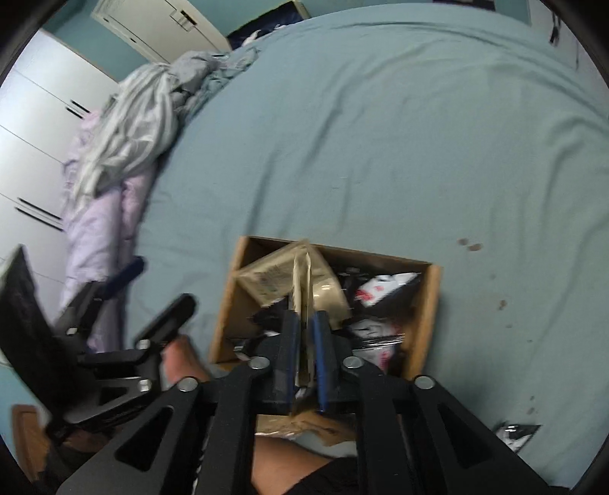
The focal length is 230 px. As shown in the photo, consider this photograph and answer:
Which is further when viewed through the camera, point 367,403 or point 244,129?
point 244,129

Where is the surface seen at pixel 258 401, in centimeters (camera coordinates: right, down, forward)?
(-1.5, 4.6, 6.5)

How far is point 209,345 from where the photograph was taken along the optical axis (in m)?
0.254

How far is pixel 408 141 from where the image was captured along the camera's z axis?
21.1cm

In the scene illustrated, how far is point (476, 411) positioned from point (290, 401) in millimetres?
178

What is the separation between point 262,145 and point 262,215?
12.0 cm

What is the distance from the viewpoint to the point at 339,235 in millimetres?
220

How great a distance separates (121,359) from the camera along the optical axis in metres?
0.084

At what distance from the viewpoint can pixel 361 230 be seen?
0.694 ft

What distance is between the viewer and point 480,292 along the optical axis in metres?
0.151

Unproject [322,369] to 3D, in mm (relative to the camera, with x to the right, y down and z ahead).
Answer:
(7, 39, 76)

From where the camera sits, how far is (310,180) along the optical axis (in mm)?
252

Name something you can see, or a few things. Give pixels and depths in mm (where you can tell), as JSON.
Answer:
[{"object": "cream packet", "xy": [303, 274]}, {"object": "open cardboard box", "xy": [225, 305], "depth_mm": 187}]

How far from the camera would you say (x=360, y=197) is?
0.722ft

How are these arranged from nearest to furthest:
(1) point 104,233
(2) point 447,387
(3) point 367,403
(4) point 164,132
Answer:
(3) point 367,403 → (2) point 447,387 → (1) point 104,233 → (4) point 164,132

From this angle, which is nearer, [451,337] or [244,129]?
[451,337]

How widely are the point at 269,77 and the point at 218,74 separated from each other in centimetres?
29.2

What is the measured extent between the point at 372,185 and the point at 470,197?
0.325 ft
